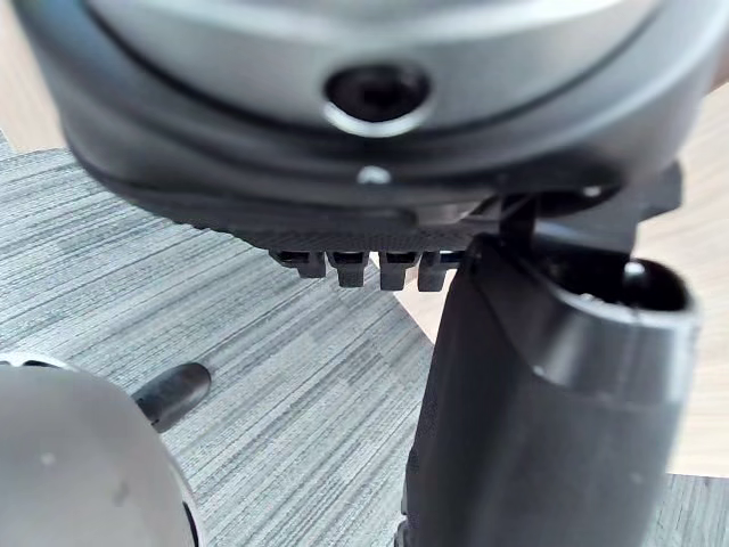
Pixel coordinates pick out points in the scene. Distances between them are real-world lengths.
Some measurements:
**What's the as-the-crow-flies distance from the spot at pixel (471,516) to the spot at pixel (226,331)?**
Somewhere around 22.8 inches.

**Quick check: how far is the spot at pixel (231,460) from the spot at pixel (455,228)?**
That's roughly 22.6 inches.

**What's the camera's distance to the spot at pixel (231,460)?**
It's roughly 20.3 inches from the lens.

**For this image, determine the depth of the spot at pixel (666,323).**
Estimated at 1.7 inches.

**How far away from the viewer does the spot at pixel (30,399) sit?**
6.4 inches.

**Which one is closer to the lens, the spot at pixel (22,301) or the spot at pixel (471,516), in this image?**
The spot at pixel (471,516) is closer to the camera.

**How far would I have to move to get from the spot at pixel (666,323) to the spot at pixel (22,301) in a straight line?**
Straight line: 26.7 inches.

